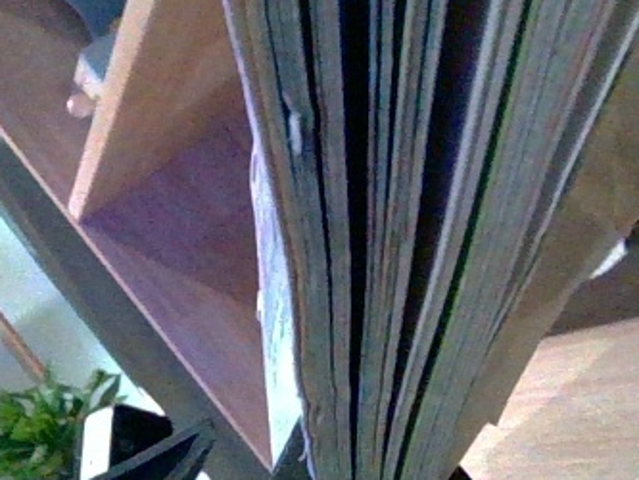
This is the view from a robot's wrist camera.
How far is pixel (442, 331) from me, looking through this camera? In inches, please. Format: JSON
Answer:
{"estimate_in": 2.8}
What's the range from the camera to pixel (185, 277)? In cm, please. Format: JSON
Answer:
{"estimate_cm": 73.3}
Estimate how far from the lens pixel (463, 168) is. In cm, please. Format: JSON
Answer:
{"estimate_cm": 6.6}
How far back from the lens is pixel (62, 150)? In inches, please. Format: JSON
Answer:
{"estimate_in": 28.1}
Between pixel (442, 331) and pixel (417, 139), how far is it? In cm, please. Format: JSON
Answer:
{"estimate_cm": 1.8}
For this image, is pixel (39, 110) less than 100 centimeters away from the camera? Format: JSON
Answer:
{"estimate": true}
